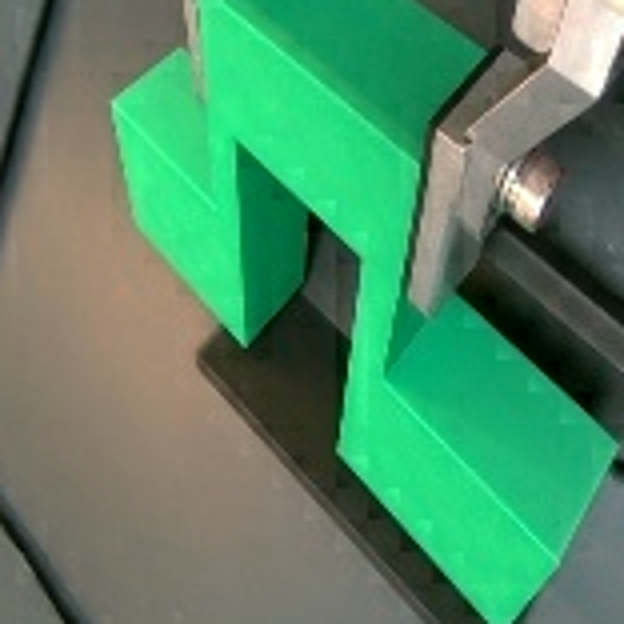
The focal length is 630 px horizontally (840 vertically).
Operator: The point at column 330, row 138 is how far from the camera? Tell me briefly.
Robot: 5.1 inches.
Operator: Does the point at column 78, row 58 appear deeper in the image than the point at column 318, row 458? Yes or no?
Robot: yes
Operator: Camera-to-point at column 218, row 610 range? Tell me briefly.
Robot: Estimated at 10.5 inches.
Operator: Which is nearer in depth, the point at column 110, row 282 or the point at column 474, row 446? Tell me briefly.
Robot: the point at column 474, row 446
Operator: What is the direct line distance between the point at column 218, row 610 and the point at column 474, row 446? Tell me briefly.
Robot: The distance is about 6.2 inches.
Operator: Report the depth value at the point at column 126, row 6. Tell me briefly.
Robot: It's about 10.4 inches away.
